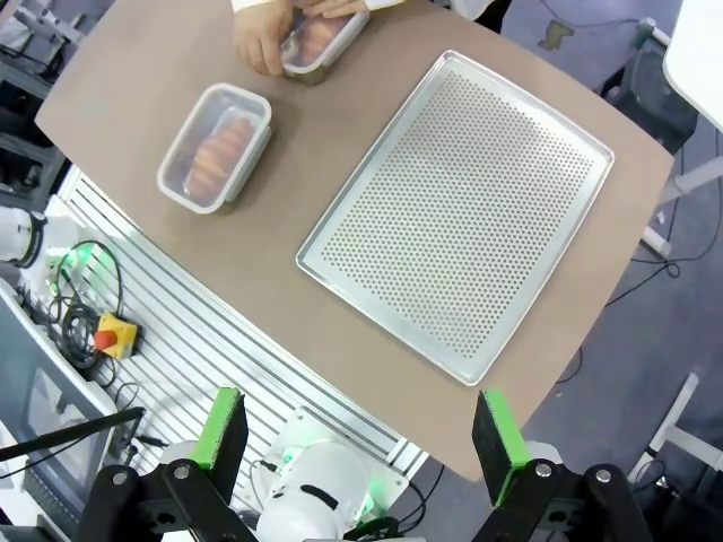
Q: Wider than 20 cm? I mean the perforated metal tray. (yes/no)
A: yes
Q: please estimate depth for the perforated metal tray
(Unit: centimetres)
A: 55.2 cm
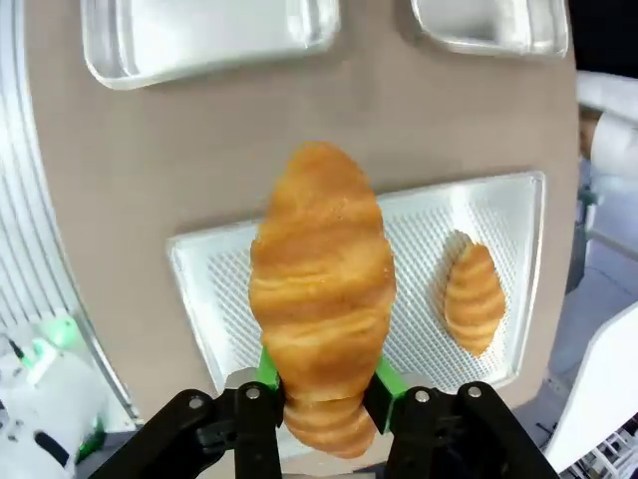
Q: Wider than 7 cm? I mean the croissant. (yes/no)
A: no
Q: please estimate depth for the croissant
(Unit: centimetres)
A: 10.9 cm
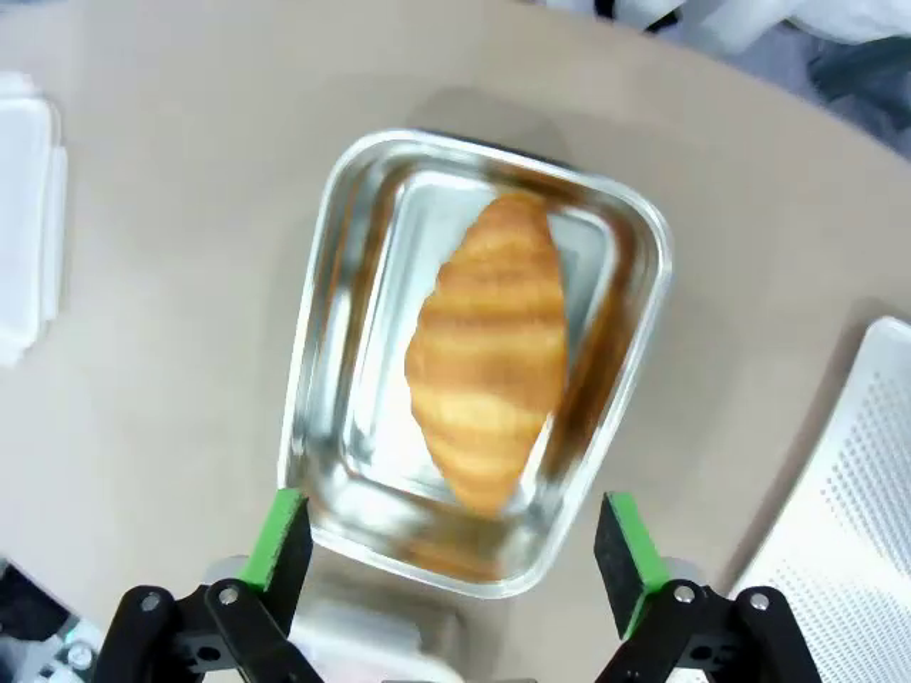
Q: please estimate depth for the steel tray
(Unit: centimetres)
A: 22.1 cm
